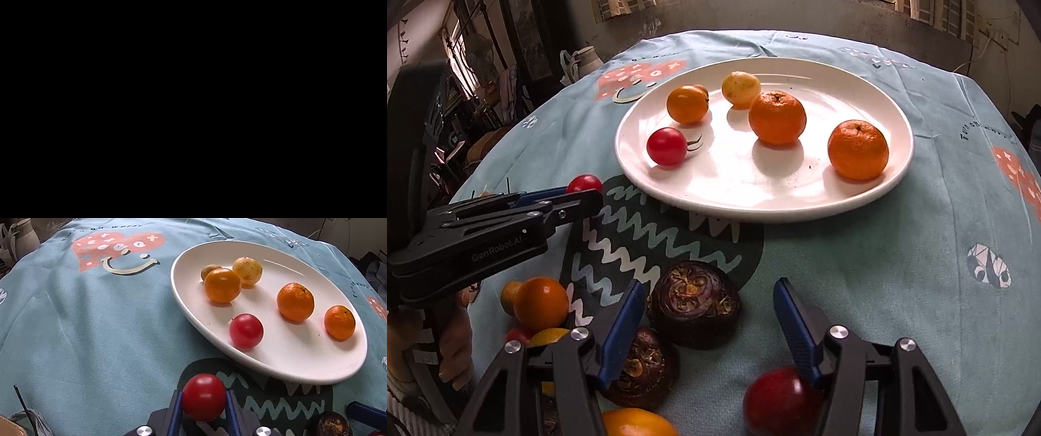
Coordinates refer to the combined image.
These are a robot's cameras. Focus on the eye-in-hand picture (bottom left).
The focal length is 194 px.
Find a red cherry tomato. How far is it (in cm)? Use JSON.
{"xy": [204, 396], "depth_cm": 11.0}
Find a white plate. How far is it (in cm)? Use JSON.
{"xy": [313, 366], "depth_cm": 17.1}
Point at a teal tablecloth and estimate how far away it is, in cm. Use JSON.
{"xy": [77, 335], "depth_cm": 15.0}
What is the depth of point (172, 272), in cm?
18.8
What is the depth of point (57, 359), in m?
0.131
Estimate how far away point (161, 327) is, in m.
0.175
